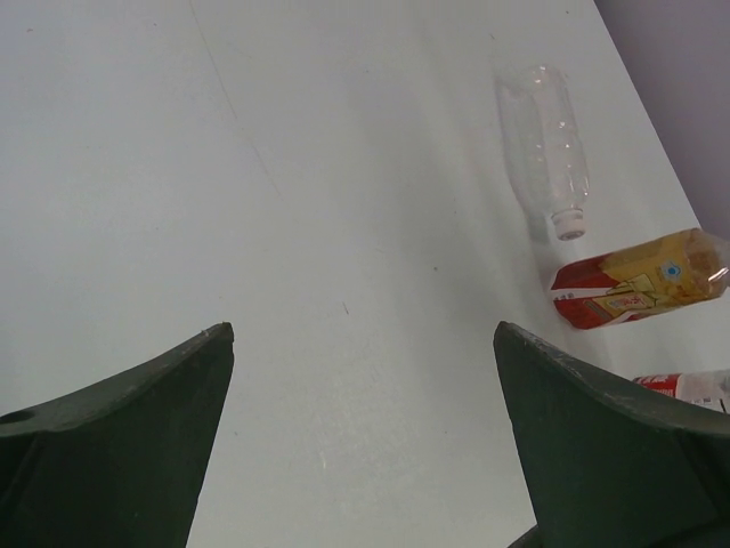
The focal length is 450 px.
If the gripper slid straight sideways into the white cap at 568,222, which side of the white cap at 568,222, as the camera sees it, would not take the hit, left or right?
right
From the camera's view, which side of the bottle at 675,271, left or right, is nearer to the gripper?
left
